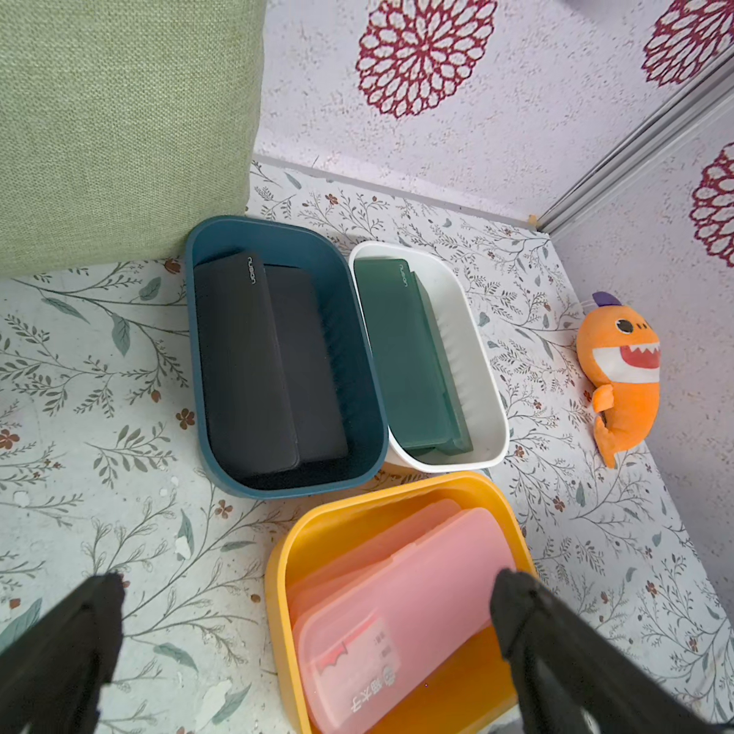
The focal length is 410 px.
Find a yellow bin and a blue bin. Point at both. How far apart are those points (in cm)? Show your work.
Yellow bin: at (460, 699), depth ≈ 31.4 cm
Blue bin: at (289, 246), depth ≈ 41.9 cm
Difference across the image ≈ 38.0 cm
Depth difference = 41.9 − 31.4 = 10.5 cm
Total distance = √(difference across the image² + depth difference²) = √(38.0² + 10.5²) = 39.4 cm
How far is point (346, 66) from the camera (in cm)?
48.7
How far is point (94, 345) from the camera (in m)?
0.345
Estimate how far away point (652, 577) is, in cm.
53.4
